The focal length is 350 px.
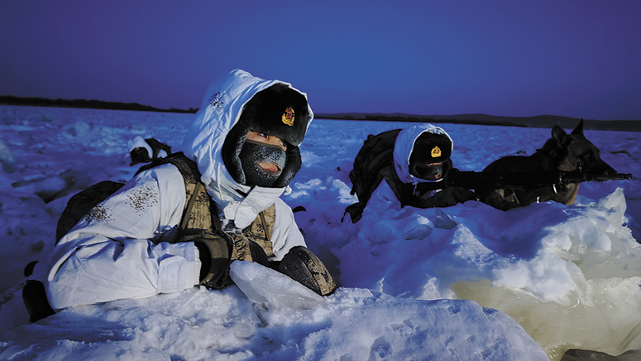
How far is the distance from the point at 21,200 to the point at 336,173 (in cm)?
469

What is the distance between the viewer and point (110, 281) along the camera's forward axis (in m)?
1.30

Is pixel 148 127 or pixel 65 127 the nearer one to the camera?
pixel 65 127

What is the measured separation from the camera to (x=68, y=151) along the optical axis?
738 cm

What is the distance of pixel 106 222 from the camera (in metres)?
1.46

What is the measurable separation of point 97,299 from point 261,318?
24.1 inches

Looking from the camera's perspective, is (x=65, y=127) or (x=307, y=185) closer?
(x=307, y=185)

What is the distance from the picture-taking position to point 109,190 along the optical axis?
213 centimetres

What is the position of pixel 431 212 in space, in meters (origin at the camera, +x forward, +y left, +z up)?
(2.88, -0.94, -0.27)

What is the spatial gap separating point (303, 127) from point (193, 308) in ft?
3.51

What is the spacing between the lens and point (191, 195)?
5.94 ft

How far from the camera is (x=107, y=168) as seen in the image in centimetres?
552

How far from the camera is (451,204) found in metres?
4.12

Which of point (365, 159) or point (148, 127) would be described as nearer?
point (365, 159)

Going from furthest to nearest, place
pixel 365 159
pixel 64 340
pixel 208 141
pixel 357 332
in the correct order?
pixel 365 159
pixel 208 141
pixel 357 332
pixel 64 340

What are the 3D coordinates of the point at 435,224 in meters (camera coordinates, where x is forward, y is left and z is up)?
(2.70, -0.92, -0.35)

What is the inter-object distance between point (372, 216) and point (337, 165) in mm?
4837

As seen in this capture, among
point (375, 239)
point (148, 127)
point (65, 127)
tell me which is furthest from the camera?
point (148, 127)

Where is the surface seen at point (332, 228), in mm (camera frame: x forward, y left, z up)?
(3805, -145, -540)

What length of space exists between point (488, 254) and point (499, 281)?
0.26 m

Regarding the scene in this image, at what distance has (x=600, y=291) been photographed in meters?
1.85

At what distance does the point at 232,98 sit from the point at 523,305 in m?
1.91

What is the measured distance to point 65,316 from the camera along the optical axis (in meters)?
1.28
